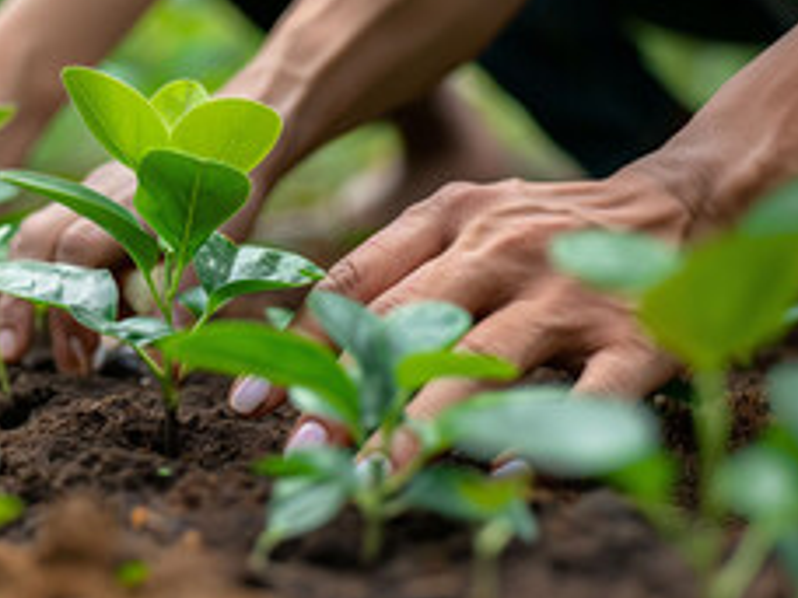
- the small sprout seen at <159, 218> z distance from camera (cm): 83
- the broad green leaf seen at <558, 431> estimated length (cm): 6
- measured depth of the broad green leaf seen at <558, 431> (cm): 58
